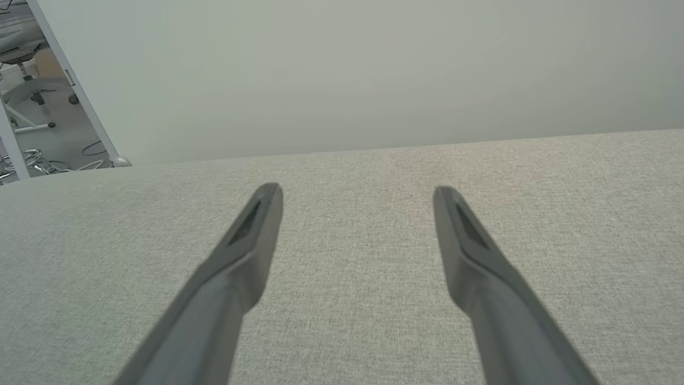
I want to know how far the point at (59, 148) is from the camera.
1.895m
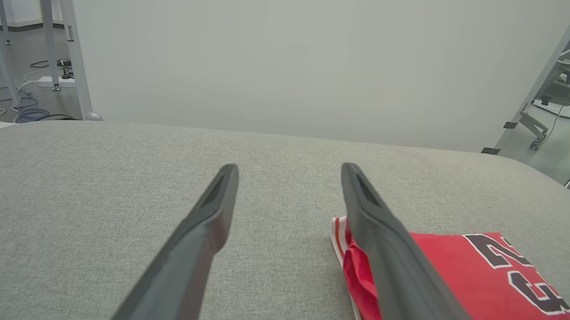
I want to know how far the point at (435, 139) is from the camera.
0.789m
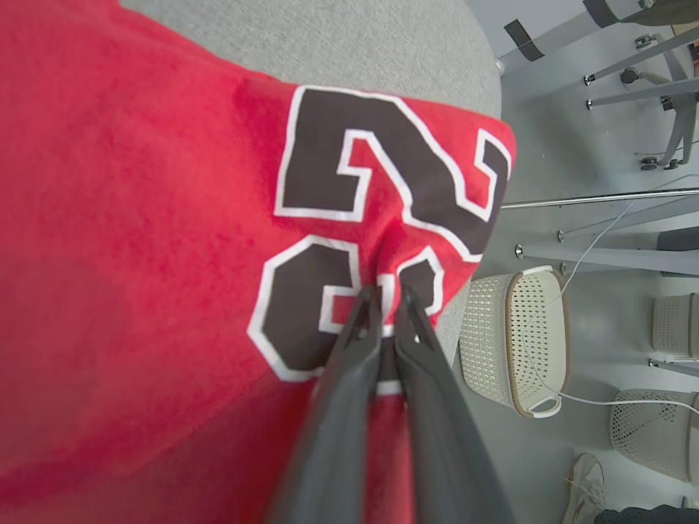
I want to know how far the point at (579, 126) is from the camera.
1.294m
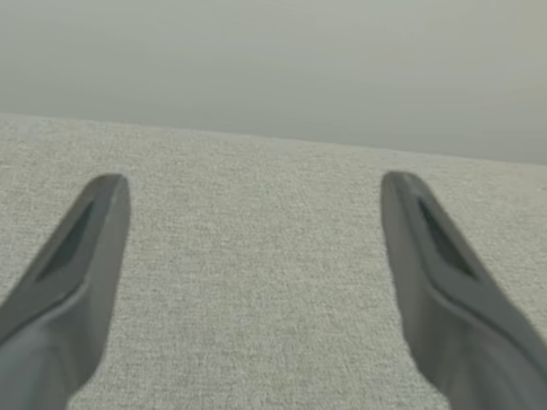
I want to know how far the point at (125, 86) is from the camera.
0.704m
